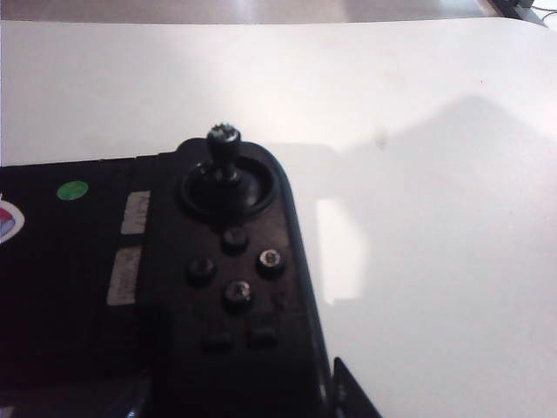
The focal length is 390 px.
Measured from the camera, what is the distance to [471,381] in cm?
13.2

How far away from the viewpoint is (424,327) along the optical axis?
0.142 m

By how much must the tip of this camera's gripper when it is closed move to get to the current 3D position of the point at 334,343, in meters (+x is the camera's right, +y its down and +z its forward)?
(0.027, 0.010, 0.042)

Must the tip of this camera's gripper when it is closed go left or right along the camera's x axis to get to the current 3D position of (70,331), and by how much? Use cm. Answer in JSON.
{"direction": "left", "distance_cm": 4.6}

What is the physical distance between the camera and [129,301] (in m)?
0.106

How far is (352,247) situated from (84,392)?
10.4cm

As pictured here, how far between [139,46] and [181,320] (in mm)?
204

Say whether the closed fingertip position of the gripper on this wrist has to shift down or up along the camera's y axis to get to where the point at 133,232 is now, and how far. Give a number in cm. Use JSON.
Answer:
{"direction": "up", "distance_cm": 3.0}

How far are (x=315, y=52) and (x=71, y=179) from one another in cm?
16.6

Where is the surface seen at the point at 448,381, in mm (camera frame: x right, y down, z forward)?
(55, 58, 132)

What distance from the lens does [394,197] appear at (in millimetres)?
178

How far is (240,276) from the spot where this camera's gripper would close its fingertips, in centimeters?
2.0

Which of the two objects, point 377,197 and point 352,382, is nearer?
point 352,382

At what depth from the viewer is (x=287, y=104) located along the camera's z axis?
214mm

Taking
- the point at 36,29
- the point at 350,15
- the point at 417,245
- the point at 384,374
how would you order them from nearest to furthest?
the point at 384,374 → the point at 417,245 → the point at 36,29 → the point at 350,15

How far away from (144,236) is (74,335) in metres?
0.033

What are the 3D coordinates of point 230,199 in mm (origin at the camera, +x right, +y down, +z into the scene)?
(-15, -2, 113)

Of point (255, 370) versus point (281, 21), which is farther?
point (281, 21)

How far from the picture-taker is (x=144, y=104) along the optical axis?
208 mm

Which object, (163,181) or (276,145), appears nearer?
(163,181)

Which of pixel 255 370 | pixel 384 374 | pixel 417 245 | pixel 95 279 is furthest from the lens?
pixel 417 245

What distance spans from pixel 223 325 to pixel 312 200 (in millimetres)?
95

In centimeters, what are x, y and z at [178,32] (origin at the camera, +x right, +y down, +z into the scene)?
(-6.6, -11.1, 25.2)

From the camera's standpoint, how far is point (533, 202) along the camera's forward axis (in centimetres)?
18.0

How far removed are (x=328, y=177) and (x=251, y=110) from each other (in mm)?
59

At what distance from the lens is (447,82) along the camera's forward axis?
0.764 ft

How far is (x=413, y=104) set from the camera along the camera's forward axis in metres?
0.219
